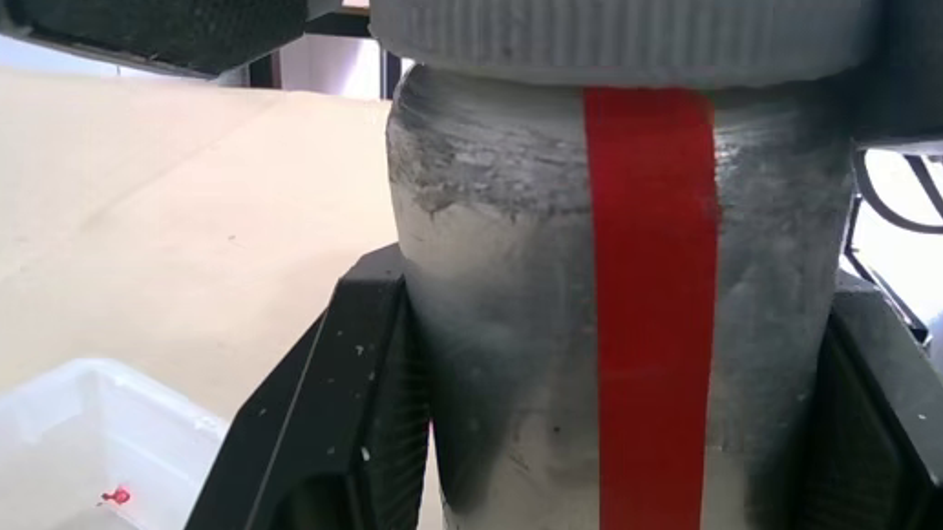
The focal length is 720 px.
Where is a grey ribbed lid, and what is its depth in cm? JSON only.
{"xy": [536, 6], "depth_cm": 5.6}
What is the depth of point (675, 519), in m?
0.070
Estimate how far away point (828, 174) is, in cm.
6.4
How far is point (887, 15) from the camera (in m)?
0.063
